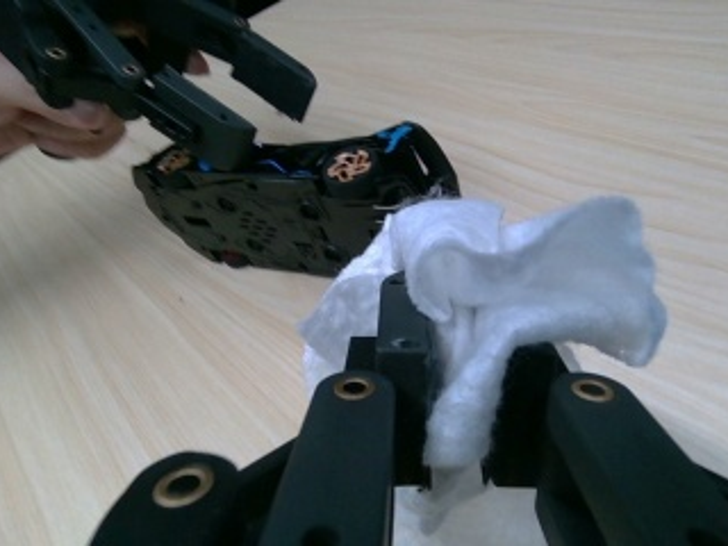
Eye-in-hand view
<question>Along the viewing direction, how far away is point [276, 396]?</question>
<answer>202mm</answer>
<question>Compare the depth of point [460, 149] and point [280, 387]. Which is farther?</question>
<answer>Point [460, 149]</answer>
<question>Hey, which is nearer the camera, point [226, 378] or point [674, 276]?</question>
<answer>Point [674, 276]</answer>
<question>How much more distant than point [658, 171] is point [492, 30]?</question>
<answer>149mm</answer>
